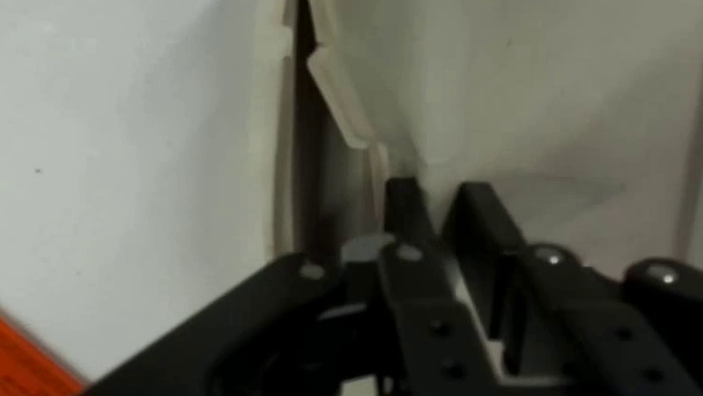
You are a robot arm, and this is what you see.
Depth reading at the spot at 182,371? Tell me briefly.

Looks like 3.7 in.

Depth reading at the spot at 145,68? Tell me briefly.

Looks like 8.1 in.

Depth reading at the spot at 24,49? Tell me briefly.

Looks like 7.5 in.

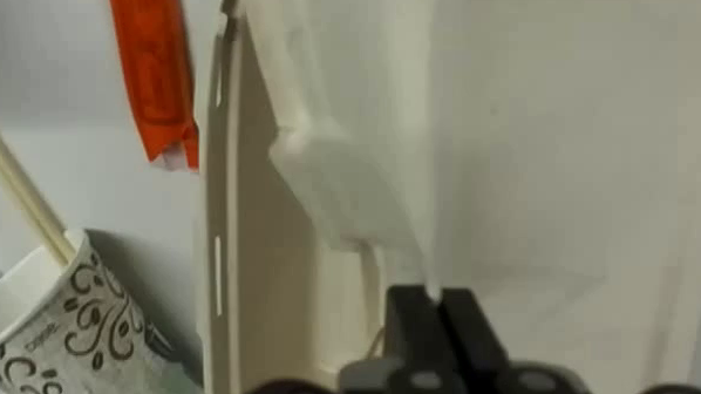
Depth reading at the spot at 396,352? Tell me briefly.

Looks like 5.7 in.

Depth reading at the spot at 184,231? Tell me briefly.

Looks like 16.5 in.

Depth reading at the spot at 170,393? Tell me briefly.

Looks like 17.1 in.

